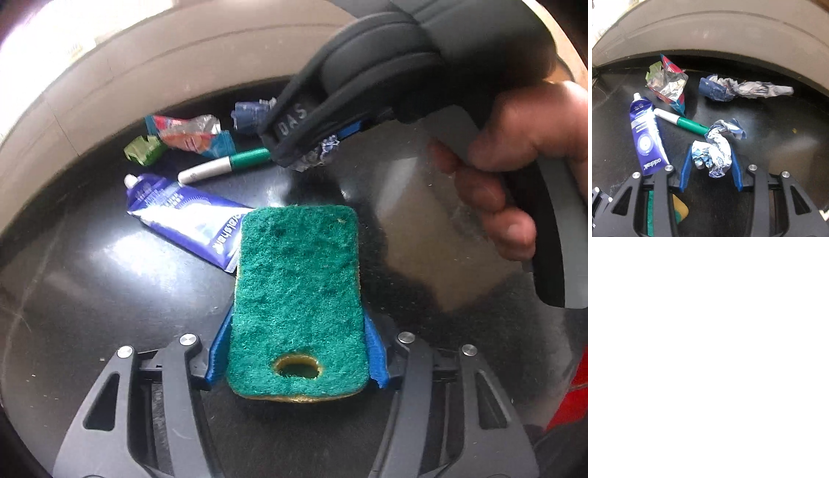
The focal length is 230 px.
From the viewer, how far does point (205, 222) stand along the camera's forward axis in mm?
158

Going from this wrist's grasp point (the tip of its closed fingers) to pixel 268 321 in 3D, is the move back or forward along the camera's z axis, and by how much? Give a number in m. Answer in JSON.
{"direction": "back", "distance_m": 0.036}

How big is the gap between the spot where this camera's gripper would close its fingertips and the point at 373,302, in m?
0.050

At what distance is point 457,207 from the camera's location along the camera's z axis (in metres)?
0.168

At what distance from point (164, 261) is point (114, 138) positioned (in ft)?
0.695

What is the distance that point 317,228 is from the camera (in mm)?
115

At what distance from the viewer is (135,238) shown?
0.539 ft

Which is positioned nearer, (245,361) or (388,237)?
(245,361)

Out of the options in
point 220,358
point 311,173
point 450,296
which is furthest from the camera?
point 311,173

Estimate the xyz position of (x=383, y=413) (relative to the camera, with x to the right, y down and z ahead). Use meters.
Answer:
(0.052, 0.102, 0.095)

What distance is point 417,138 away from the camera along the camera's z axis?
222mm

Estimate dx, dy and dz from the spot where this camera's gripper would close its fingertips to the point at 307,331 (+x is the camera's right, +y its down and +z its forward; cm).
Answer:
(0.6, 0.6, -3.9)

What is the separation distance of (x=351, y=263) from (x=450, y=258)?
0.100 metres

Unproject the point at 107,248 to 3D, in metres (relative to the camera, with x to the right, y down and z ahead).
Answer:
(-0.179, 0.009, 0.160)

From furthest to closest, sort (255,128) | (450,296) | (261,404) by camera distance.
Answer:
(255,128), (450,296), (261,404)

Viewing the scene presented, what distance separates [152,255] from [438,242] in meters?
0.227

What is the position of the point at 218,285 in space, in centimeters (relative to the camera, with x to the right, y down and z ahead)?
(-5.0, 3.1, 14.2)

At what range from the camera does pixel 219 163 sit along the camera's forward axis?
0.186m

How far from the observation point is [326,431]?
3.64 inches

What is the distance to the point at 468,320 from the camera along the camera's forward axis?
0.386ft

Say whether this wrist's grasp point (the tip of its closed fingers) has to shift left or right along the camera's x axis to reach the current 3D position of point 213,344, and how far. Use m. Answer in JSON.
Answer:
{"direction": "left", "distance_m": 0.031}

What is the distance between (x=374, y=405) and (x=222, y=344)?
9.5 cm

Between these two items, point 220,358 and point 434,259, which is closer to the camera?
point 220,358

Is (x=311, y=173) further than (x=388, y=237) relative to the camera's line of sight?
Yes

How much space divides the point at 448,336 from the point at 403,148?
18.9 cm

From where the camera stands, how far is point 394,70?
4.6cm

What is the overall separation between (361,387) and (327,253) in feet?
0.214
